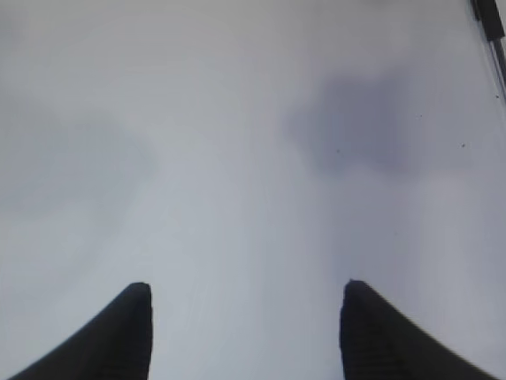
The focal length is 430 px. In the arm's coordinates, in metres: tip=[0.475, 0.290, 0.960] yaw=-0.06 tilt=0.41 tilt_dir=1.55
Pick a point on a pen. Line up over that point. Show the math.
Pen: at (486, 13)
Where the gripper would land: (246, 255)
Offset right in the image ~ 0.159 m
Offset up in the image ~ 0.165 m
Image right, in the arm's axes = (cos(yaw), sin(yaw)) = (cos(-0.06), sin(-0.06)) = (0.998, -0.060)
Image up, in the arm's axes = (-sin(yaw), cos(yaw)) = (0.060, 0.998)
Move = offset right * image right + offset up * image up = 0.159 * (0.998, -0.060) + 0.165 * (0.060, 0.998) = (0.169, 0.155) m
Target = tip + move = (0.475, 0.290) + (0.169, 0.155) = (0.644, 0.445) m
Distance to move = sqrt(0.169**2 + 0.155**2) = 0.229 m
Lined up before the move (within 0.02 m)? 0.229 >= 0.02, so no
